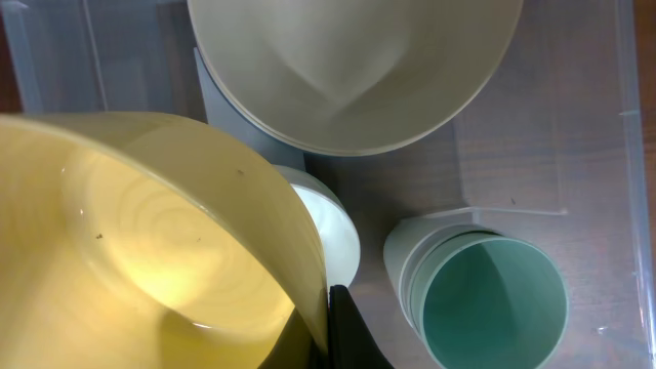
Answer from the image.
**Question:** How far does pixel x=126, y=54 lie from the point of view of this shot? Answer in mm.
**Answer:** approximately 266 mm

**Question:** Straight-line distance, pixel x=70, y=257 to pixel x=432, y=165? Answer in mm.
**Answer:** approximately 257 mm

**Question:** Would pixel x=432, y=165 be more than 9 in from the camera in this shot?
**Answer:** yes

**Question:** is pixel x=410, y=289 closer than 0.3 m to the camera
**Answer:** yes

